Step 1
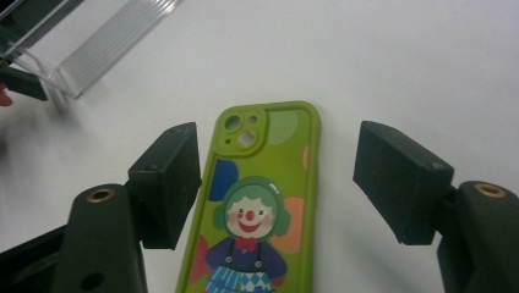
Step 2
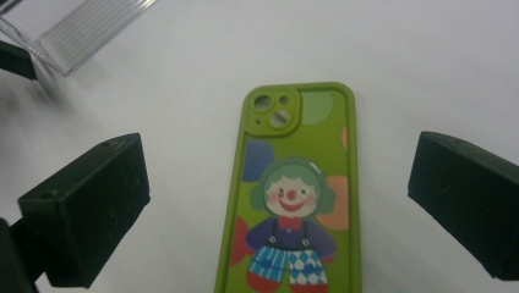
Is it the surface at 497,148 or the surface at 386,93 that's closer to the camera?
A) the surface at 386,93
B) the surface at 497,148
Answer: B)
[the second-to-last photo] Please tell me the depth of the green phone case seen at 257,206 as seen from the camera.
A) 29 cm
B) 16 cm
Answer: B)
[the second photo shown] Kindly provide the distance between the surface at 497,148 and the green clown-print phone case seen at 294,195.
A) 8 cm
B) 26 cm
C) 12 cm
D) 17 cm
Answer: C)
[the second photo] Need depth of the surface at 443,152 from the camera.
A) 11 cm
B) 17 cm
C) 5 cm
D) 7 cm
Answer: D)
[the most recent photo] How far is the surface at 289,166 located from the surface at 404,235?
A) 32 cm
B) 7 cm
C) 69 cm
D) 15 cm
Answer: B)
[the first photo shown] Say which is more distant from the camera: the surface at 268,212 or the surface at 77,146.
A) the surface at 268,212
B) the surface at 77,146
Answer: B)
